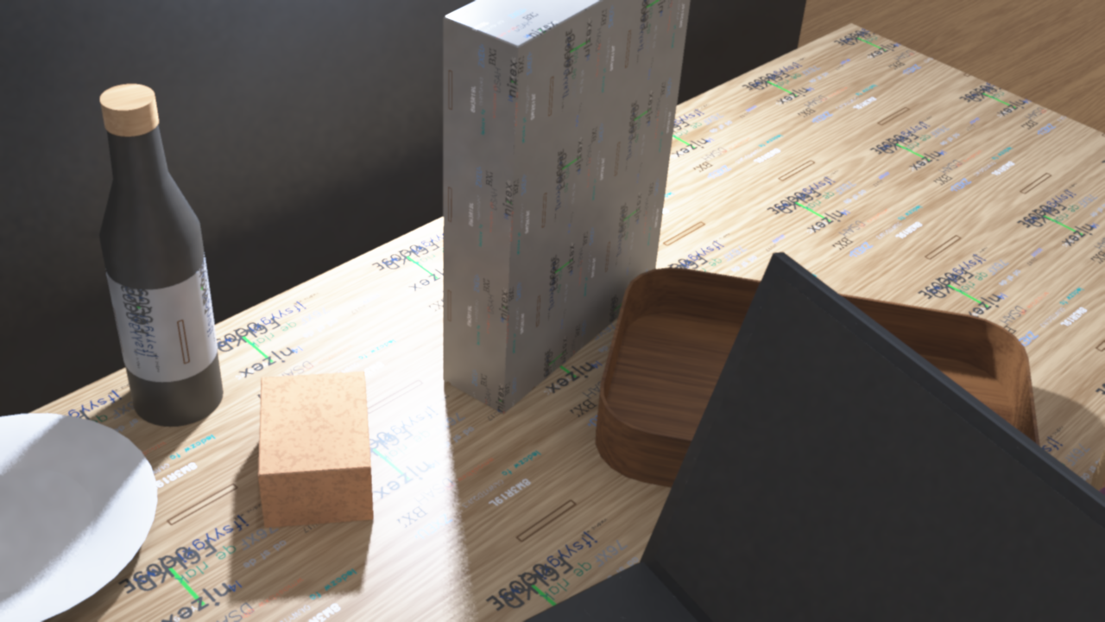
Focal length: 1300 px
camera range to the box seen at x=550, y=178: 804mm
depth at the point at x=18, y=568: 758mm
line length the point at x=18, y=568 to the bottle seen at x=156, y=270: 191mm
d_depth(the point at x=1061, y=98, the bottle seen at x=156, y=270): 2176mm
